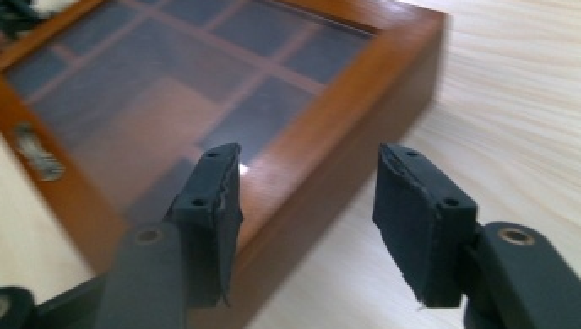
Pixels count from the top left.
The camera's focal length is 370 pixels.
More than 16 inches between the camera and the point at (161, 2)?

no

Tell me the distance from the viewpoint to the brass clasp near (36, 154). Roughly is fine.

Somewhere near 8 inches.

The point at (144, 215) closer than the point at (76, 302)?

no

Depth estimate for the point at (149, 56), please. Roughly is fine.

It's 9 inches away.

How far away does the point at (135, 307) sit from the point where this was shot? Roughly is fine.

Approximately 2 inches.

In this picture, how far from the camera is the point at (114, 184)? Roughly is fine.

About 7 inches from the camera.

